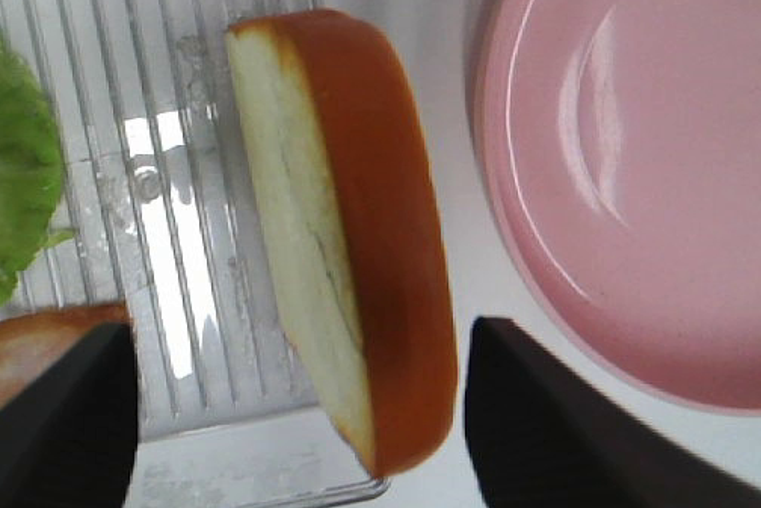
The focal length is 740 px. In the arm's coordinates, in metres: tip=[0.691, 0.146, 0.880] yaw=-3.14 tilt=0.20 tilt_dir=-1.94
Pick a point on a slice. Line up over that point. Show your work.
Slice: at (329, 126)
Going straight down, the gripper lands at: (262, 201)
Offset right in the picture ≈ 0.006 m
Offset up in the picture ≈ 0.038 m
Picture right, in the arm's axes = (cos(yaw), sin(yaw)) = (cos(-3.14), sin(-3.14)) = (-1.000, -0.002)
Picture up, in the arm's axes = (-sin(yaw), cos(yaw)) = (0.002, -1.000)
Move = offset right × picture right + offset up × picture up = 0.006 × (-1.000, -0.002) + 0.038 × (0.002, -1.000) = (-0.006, -0.038) m
New position = tip + move = (0.691, 0.146) + (-0.006, -0.038) = (0.685, 0.108) m
Distance to move = √((-0.006)² + (-0.038)²) = 0.038 m
Lined up before moving (within 0.02 m)? 0.038 ≥ 0.02, so no
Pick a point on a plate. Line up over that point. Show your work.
Plate: at (631, 100)
Going straight down, the gripper lands at: (262, 201)
Offset right in the picture ≈ 0.131 m
Offset up in the picture ≈ 0.035 m
Picture right, in the arm's axes = (cos(yaw), sin(yaw)) = (cos(-3.14), sin(-3.14)) = (-1.000, -0.002)
Picture up, in the arm's axes = (-sin(yaw), cos(yaw)) = (0.002, -1.000)
Move = offset right × picture right + offset up × picture up = 0.131 × (-1.000, -0.002) + 0.035 × (0.002, -1.000) = (-0.131, -0.035) m
New position = tip + move = (0.691, 0.146) + (-0.131, -0.035) = (0.560, 0.111) m
Distance to move = √((-0.131)² + (-0.035)²) = 0.136 m
Lined up before moving (within 0.02 m)? 0.136 ≥ 0.02, so no
